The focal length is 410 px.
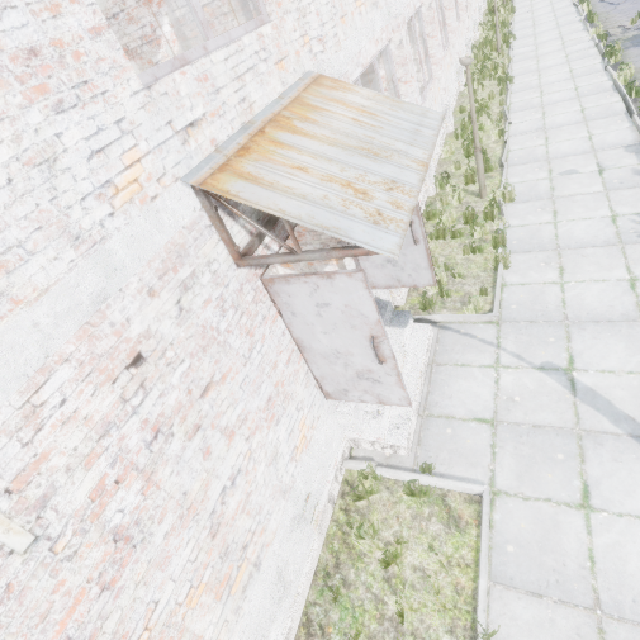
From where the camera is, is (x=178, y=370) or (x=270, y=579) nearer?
(x=178, y=370)

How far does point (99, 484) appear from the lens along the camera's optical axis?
2779mm

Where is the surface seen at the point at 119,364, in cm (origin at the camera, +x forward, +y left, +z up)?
(289, 142, -31)

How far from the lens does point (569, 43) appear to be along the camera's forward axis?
1651cm

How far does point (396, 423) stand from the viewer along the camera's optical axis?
6.11 metres

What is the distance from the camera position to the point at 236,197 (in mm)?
3325

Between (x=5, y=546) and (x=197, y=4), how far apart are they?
14.7ft

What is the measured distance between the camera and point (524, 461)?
5425mm

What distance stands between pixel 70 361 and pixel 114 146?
5.02ft

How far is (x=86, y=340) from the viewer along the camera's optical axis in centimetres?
267

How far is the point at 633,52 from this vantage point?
13.6 meters

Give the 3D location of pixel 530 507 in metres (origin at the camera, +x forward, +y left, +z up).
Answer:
(5.04, -2.50, -2.21)

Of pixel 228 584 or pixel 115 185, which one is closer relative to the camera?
pixel 115 185

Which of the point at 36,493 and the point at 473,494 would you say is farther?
the point at 473,494

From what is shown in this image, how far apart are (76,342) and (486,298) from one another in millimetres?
6955

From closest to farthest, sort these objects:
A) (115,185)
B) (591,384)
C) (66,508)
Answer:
(66,508)
(115,185)
(591,384)

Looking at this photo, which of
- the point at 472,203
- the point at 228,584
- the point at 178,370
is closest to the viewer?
the point at 178,370

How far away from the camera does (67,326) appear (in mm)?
2561

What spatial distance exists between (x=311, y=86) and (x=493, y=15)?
28076 millimetres

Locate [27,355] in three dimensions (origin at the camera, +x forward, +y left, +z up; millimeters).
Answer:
(2360, 1705, -199)

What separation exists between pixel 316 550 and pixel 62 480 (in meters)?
3.77

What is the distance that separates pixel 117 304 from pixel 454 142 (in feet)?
43.8

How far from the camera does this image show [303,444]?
5138 millimetres
